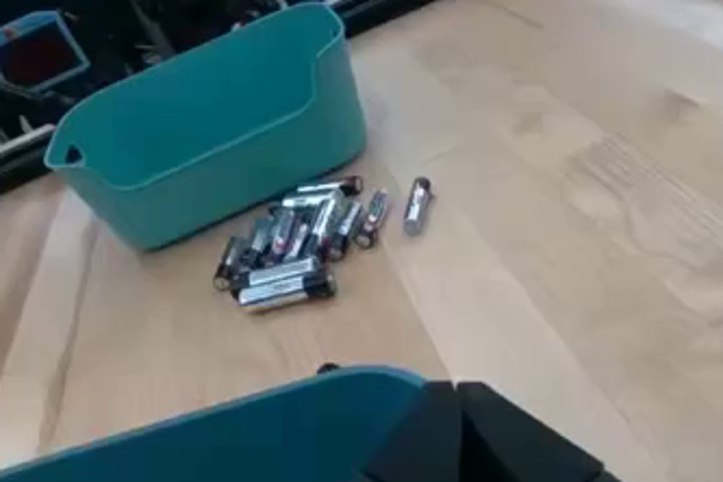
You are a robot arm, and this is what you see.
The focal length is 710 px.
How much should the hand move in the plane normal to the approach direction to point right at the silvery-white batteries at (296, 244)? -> 6.5 cm left / 6.1 cm down
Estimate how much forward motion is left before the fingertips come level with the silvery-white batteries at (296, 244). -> About 27.9 cm
